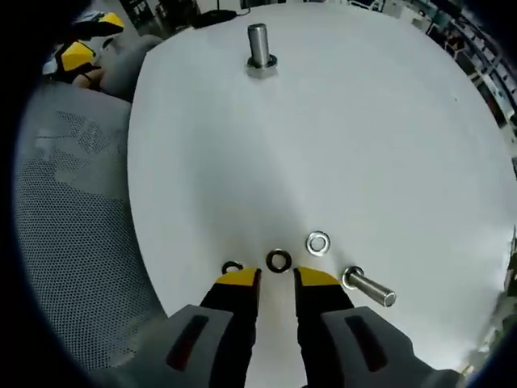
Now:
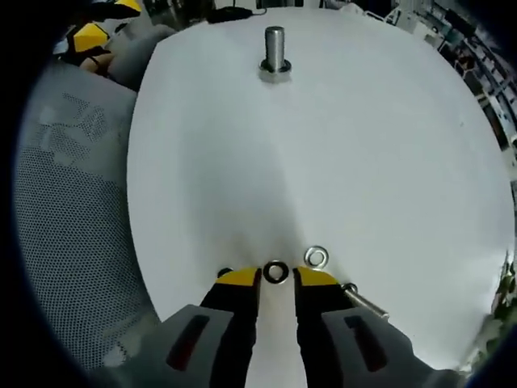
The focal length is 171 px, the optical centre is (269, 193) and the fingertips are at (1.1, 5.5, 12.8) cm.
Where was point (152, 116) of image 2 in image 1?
[147, 123]
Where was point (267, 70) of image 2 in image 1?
[254, 67]
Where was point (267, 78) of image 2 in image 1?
[255, 74]
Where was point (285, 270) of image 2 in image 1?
[288, 259]
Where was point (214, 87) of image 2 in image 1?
[204, 89]
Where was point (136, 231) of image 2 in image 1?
[140, 233]
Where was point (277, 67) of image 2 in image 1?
[263, 63]
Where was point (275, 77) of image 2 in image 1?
[262, 72]
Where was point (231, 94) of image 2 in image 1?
[221, 94]
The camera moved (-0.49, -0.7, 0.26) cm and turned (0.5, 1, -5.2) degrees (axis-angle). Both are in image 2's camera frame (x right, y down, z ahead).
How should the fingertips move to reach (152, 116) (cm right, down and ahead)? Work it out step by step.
Match in image 1: (147, 123)
Lens distortion: too large to triangulate
Depth by eye ≈ 16.5 cm
Right of the camera ≈ -15.1 cm
Down from the camera ≈ -9.8 cm
Offset = (right, down, depth) − fingertips = (-15.1, -9.8, 16.5) − (1.1, 5.5, 12.8) = (-16.2, -15.3, 3.7) cm
Would the fingertips close on that exact spot? no
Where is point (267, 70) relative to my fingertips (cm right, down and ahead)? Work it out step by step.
Match in image 1: (254, 67)
Lens distortion: too large to triangulate
Depth by eye ≈ 15.2 cm
Right of the camera ≈ -0.2 cm
Down from the camera ≈ -13.4 cm
Offset = (right, down, depth) − fingertips = (-0.2, -13.4, 15.2) − (1.1, 5.5, 12.8) = (-1.3, -18.9, 2.4) cm
Would the fingertips close on that exact spot? no
